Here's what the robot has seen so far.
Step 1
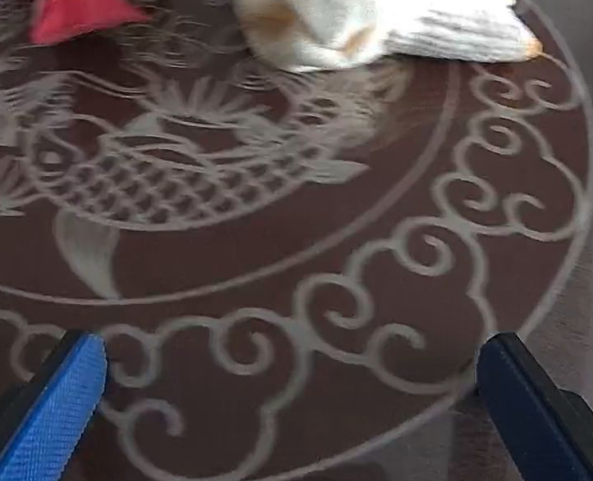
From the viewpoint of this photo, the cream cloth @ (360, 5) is 0.14 meters away.
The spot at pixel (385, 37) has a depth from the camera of 0.15 meters.
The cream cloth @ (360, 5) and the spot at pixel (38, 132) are 0.12 meters apart.
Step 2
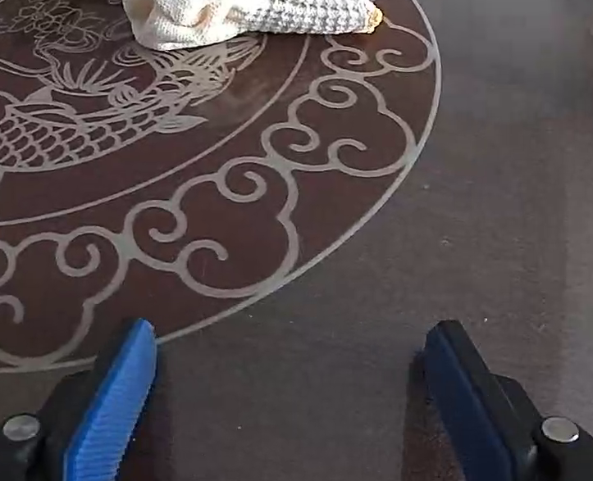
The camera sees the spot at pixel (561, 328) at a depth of 0.13 meters.
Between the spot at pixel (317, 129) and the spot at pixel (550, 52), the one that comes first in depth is the spot at pixel (317, 129).
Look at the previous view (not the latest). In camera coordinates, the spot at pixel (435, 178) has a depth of 0.15 meters.
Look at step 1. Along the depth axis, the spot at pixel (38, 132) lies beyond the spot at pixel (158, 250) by 0.02 meters.
